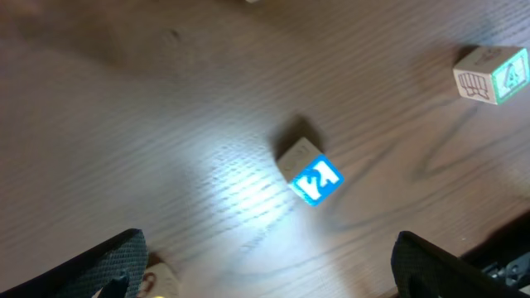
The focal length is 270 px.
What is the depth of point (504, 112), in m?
0.239
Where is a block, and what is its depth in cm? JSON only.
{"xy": [490, 73], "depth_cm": 18.0}
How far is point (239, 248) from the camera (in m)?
0.223
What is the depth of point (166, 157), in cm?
17.6
